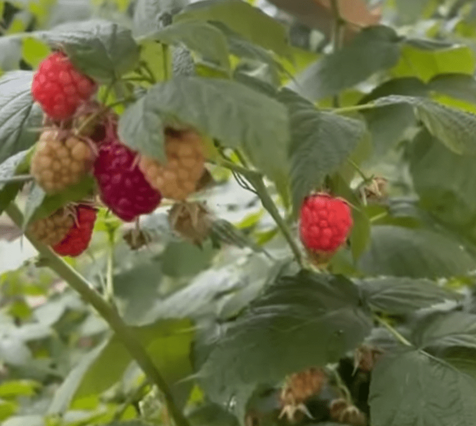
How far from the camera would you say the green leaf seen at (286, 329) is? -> About 0.512 m.
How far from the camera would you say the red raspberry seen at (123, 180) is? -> About 0.408 m.
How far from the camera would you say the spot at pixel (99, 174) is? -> About 0.412 m.
